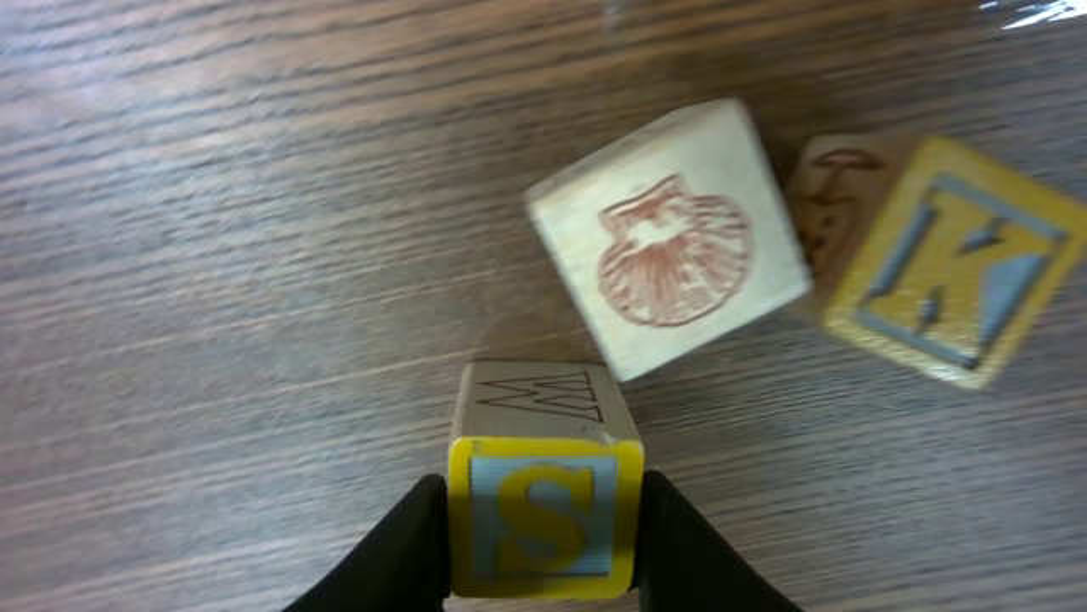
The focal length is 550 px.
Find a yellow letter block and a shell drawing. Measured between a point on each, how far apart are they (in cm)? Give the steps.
Yellow letter block: at (546, 449), depth ≈ 8.1 cm
Shell drawing: at (673, 266), depth ≈ 7.5 cm
Offset across the image ≈ 3.2 cm
Depth offset = 8.1 - 7.5 = 0.6 cm
Total distance = √(offset across the image² + depth offset²) = √(3.2² + 0.6²) = 3.3 cm
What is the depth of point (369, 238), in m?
0.10
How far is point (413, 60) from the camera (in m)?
0.10
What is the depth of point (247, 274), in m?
0.10
